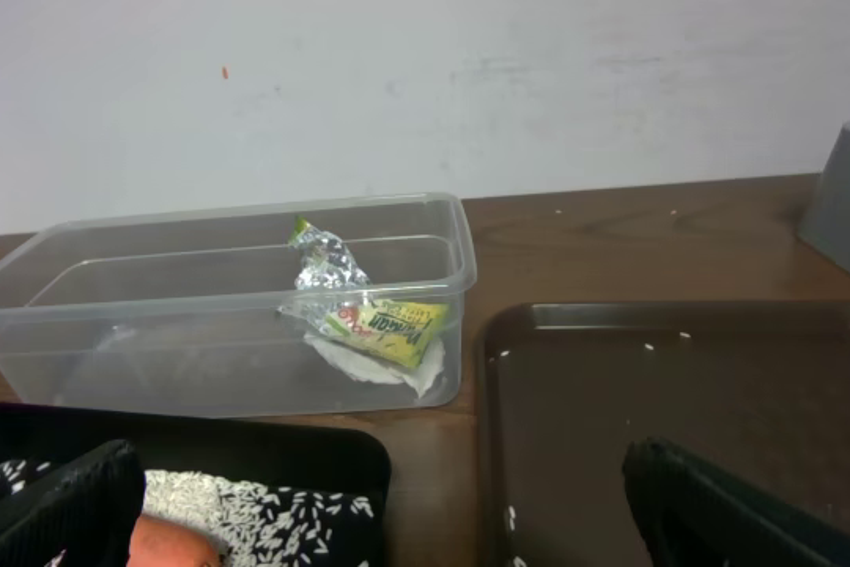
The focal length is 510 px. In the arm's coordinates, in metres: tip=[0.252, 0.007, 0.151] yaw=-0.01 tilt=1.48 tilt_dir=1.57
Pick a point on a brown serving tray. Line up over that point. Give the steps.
Brown serving tray: pixel (757, 388)
Spot straight below the gripper: below the picture
Offset right in the picture ≈ 0.220 m
Offset up in the picture ≈ 0.170 m
Picture right, in the arm's axes = (cos(yaw), sin(yaw)) = (cos(-0.01), sin(-0.01)) = (1.000, -0.010)
Picture up, in the arm's axes = (-sin(yaw), cos(yaw)) = (0.010, 1.000)
Move = offset right · picture right + offset up · picture up = 0.220 · (1.000, -0.010) + 0.170 · (0.010, 1.000) = (0.222, 0.168) m
New position = tip + move = (0.252, 0.007) + (0.222, 0.168) = (0.474, 0.175) m
Length of the move = √(0.222² + 0.168²) = 0.278 m
Lined up before the move (within 0.02 m)? 0.278 ≥ 0.02, so no
